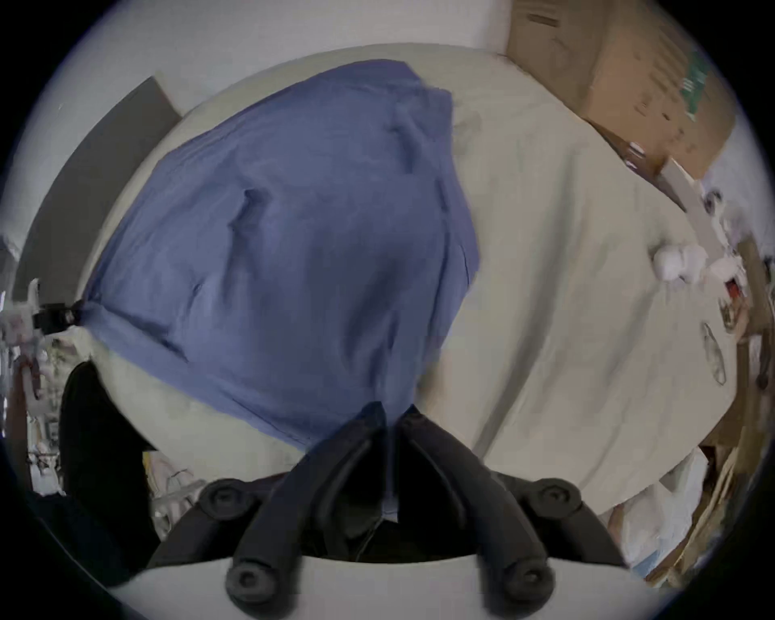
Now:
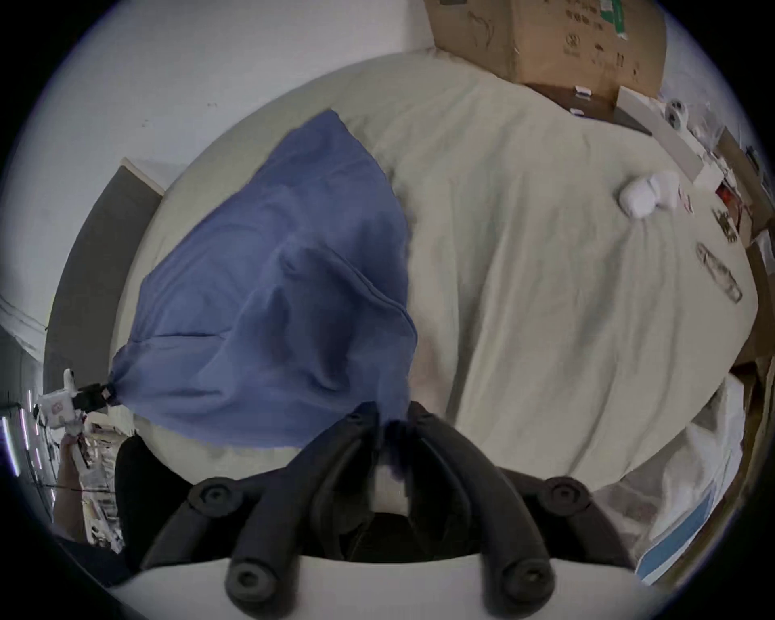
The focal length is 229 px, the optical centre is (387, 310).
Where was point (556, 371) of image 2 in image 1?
[583, 400]
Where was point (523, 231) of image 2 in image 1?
[578, 253]
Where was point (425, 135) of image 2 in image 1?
[494, 128]
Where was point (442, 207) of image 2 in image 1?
[507, 200]
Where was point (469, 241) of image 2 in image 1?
[529, 242]
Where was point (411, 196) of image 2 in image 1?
[475, 177]
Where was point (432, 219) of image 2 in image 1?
[495, 207]
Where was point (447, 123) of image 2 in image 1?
[517, 126]
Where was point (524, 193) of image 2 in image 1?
[582, 218]
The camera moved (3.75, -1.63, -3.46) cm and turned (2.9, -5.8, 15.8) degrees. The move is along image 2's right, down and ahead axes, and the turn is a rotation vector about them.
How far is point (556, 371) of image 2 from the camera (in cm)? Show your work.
In image 1: (583, 400)
Lens distortion: too large to triangulate
Depth by eye ≈ 12.8 cm
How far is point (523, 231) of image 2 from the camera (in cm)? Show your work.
In image 1: (578, 253)
Lens distortion: too large to triangulate
Depth by eye ≈ 16.3 cm
